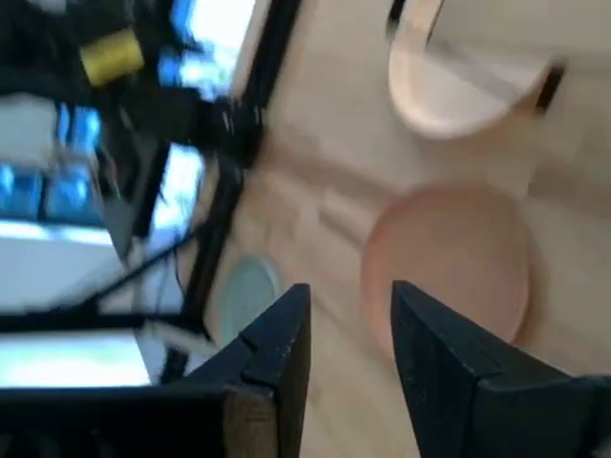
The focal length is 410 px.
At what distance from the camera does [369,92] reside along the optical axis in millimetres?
518

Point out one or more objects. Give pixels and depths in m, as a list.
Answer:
- tan plate (444, 260): 0.409 m

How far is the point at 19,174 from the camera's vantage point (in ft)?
9.87

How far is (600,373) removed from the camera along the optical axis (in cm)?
29.6

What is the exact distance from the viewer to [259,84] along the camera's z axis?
70.9 centimetres

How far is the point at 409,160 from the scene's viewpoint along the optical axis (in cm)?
45.7

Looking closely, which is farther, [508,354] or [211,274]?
[211,274]

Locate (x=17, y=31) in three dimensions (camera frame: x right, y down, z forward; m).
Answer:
(-0.211, -0.145, 0.301)

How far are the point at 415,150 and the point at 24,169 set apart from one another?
3.37 m

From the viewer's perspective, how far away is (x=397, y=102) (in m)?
0.45

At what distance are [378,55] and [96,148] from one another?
3.433 feet

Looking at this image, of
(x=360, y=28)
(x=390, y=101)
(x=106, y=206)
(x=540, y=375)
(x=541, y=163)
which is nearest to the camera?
(x=540, y=375)

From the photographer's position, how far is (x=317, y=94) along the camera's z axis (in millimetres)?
602

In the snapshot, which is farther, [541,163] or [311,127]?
[311,127]

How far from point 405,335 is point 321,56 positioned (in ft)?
1.93

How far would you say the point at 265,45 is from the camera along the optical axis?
2.313 feet

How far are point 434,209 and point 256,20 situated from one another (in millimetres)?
525

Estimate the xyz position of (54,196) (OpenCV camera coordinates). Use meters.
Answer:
(-1.916, -0.247, 3.152)
